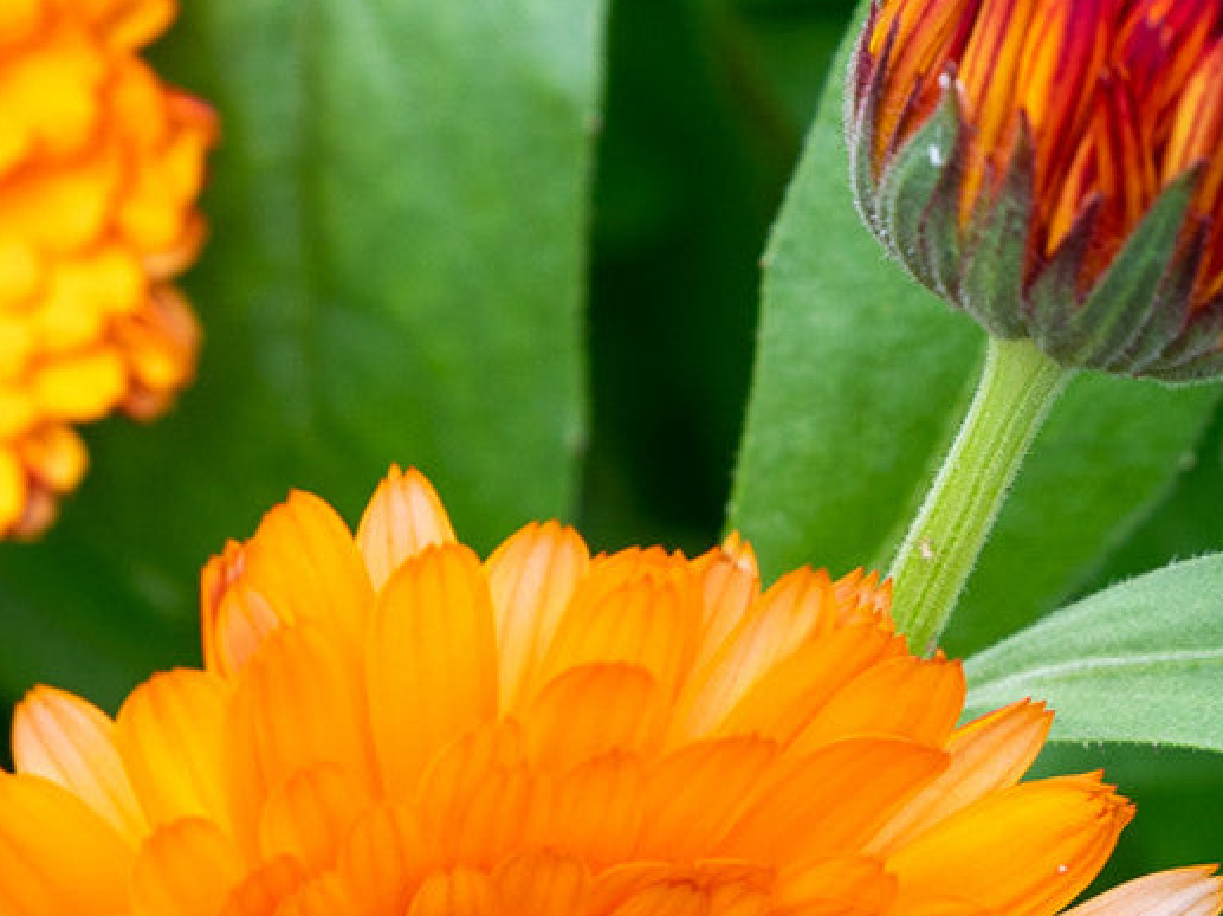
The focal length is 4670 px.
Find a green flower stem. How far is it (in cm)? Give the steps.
Position in the image: (971, 486)
Opposite edges: (904, 640), (1032, 346)
Apparent size = √((1032 - 904)² + (640 - 346)²) = 321 px
True size ≈ 1.3 cm
Distance from the camera = focal length · true size / apparent size = 4670 · 1.3 / 321 = 18.9 cm
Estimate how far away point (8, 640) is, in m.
0.241
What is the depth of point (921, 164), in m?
0.178
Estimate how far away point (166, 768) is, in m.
0.174
